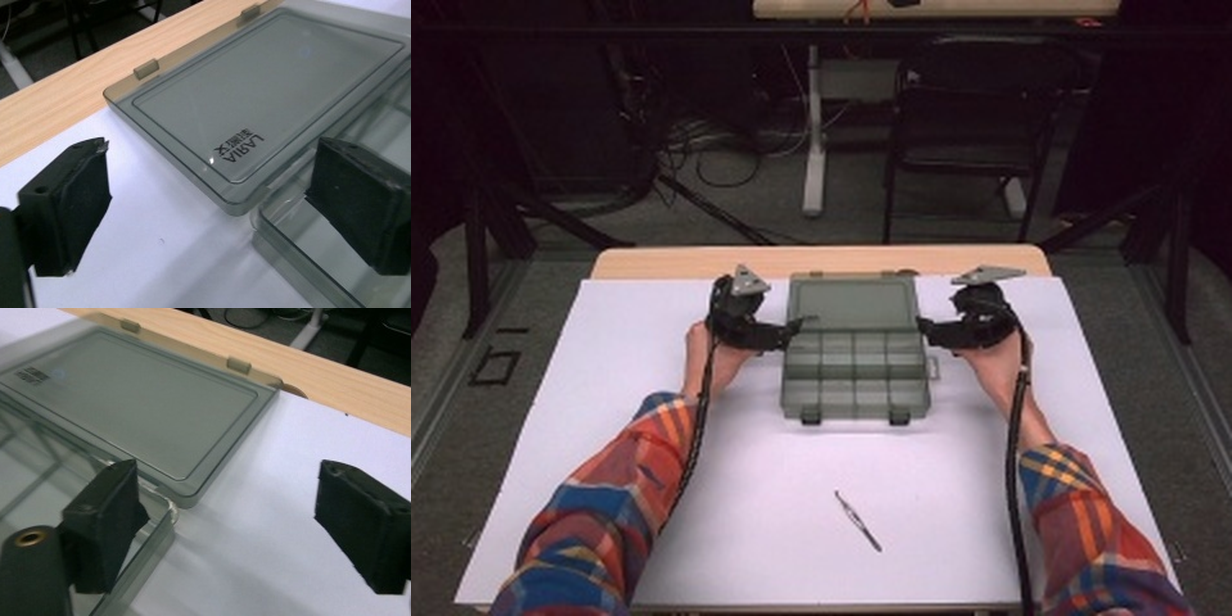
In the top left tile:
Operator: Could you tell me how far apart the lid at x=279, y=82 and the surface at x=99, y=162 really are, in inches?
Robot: 6.3 inches
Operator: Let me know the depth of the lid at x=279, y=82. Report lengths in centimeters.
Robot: Around 21.1 centimeters.
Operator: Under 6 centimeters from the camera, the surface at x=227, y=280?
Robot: no
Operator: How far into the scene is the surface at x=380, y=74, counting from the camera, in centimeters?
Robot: The surface at x=380, y=74 sits about 20.8 centimeters away.
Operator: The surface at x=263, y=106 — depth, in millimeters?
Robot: Estimated at 196 millimeters.
